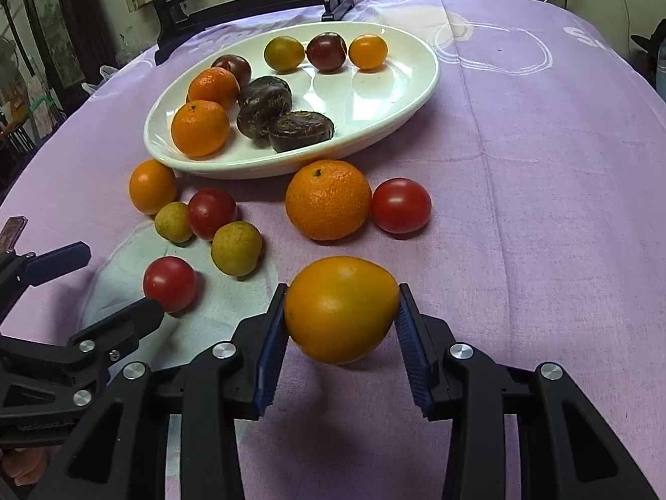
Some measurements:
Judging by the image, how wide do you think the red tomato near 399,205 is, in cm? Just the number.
3.0

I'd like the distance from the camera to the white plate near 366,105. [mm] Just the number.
233

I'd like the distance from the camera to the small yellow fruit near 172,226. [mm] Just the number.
166

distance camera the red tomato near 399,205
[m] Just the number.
0.148

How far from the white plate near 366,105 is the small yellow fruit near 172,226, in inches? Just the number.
6.5

